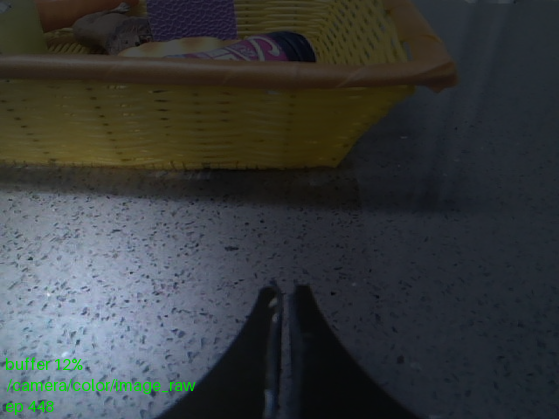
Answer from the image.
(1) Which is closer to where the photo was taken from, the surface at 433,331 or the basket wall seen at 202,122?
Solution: the surface at 433,331
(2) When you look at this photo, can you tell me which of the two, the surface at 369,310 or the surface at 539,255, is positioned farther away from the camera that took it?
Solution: the surface at 539,255
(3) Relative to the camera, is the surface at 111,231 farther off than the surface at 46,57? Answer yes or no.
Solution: yes
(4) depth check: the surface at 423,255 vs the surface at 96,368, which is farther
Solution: the surface at 423,255
